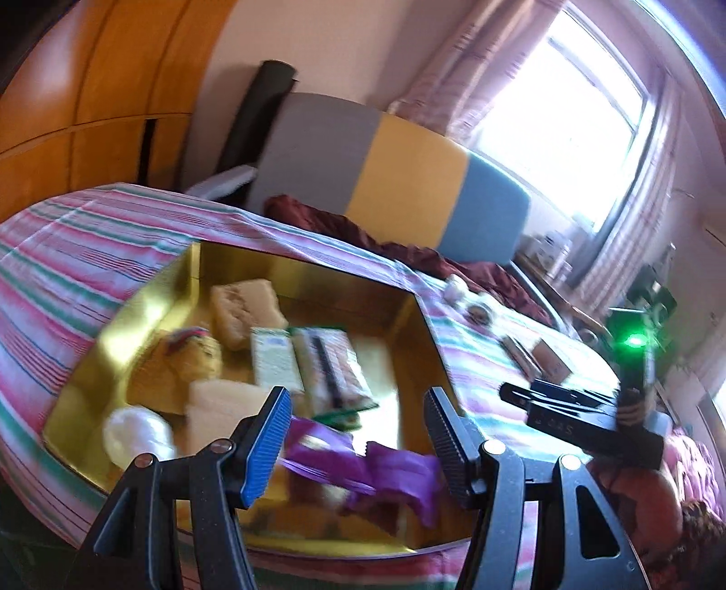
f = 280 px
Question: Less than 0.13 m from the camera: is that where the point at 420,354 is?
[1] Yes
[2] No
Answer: [2]

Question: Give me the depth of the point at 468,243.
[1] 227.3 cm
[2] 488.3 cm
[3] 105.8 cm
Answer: [3]

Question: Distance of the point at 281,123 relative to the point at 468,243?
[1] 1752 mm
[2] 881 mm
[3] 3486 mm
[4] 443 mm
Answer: [2]

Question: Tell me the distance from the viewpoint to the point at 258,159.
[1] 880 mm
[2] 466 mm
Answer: [1]

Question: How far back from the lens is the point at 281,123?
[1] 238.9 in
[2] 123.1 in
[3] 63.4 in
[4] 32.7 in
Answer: [4]

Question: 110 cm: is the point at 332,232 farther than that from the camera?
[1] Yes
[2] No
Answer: [2]

